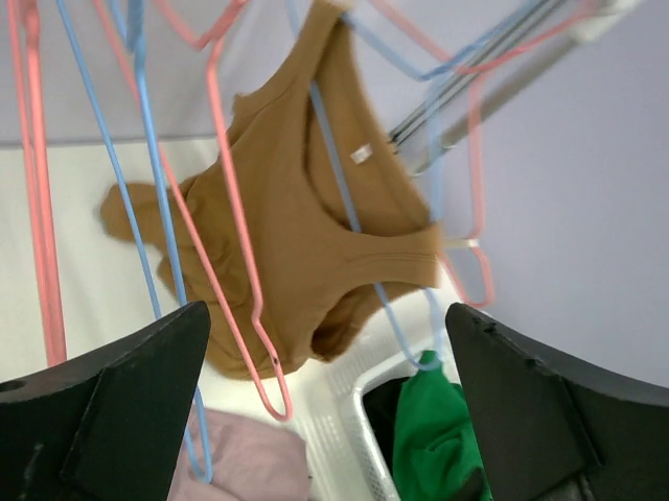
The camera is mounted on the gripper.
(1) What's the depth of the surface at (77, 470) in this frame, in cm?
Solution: 7.2 centimetres
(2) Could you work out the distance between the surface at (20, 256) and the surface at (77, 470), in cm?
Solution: 52.5 centimetres
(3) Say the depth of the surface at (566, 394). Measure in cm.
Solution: 7.4 centimetres
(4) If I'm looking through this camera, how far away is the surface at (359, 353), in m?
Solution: 0.680 metres
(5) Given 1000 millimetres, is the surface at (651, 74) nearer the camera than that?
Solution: yes
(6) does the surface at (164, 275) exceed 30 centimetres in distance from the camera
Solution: yes
